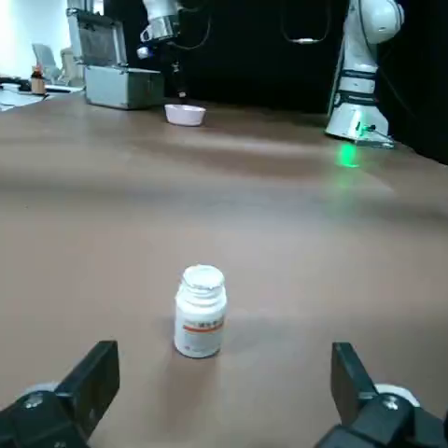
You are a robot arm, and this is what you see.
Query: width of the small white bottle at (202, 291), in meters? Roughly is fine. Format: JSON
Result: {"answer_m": 0.03}
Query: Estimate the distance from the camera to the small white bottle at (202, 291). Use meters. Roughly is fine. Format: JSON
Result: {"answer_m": 0.23}
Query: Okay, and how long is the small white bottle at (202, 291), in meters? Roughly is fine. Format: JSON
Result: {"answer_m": 0.06}
